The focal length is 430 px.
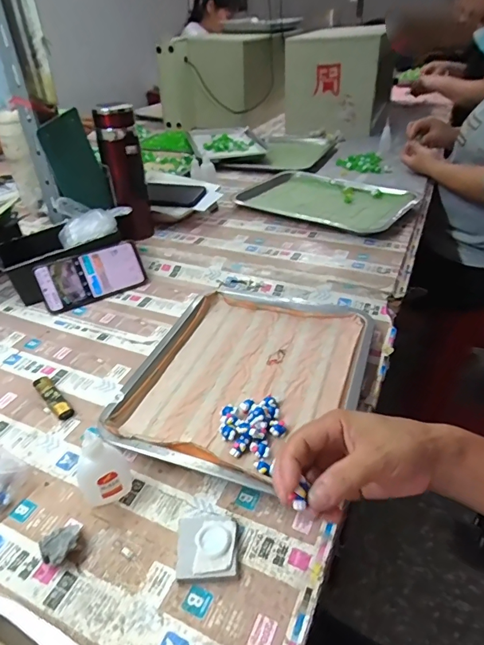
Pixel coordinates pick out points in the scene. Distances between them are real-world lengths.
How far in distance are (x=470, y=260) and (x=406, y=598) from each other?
0.757 m

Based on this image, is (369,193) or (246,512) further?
(369,193)

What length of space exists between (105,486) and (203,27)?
6.478ft

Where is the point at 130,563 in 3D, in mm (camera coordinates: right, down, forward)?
(-94, 204, 363)

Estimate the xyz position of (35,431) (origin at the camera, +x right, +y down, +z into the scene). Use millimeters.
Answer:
(-231, 122, 480)

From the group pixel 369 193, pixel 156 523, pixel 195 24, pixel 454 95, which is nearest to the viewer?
pixel 156 523

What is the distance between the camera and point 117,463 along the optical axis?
1.321ft

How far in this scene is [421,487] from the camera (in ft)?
1.110

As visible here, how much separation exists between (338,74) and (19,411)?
1111mm

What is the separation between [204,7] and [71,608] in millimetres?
2106

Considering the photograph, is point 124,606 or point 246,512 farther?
point 246,512

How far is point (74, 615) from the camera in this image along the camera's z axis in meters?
0.331

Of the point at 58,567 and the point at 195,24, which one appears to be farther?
the point at 195,24

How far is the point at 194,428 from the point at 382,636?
716 mm

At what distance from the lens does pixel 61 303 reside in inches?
26.19

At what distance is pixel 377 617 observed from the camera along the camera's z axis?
873 millimetres

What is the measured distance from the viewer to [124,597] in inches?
13.44

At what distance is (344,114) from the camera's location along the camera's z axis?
1.199 metres

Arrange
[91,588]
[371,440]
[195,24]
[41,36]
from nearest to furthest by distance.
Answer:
[371,440] → [91,588] → [41,36] → [195,24]

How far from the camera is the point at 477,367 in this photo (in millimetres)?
1238

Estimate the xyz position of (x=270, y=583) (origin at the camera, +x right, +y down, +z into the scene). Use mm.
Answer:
(23, 211, 346)

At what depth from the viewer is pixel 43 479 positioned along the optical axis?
0.431m

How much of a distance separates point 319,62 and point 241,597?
1.223 meters
